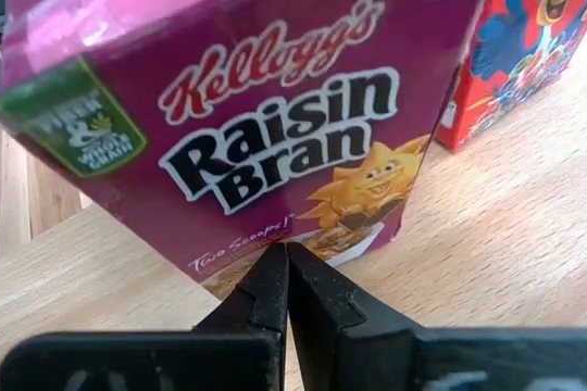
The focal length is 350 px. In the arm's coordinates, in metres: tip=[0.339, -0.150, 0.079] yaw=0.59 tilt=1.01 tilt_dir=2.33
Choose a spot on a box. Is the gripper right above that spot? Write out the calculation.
Box: at (249, 129)
Where the gripper would land: (289, 256)
Gap right in the image ≈ 0.002 m
Gap up in the image ≈ 0.001 m
Image right, in the arm's axes = (cos(yaw), sin(yaw)) = (cos(0.59), sin(0.59)) = (0.831, 0.556)
Image up, in the arm's axes = (-sin(yaw), cos(yaw)) = (-0.556, 0.831)
Move = gap right * image right + gap up * image up = 0.002 * (0.831, 0.556) + 0.001 * (-0.556, 0.831) = (0.001, 0.002) m
Target = tip + move = (0.339, -0.150) + (0.001, 0.002) = (0.340, -0.148) m
Distance to move = sqrt(0.001^2 + 0.002^2) = 0.002 m
Lined up (within 0.02 m)? 0.002 < 0.02, so yes
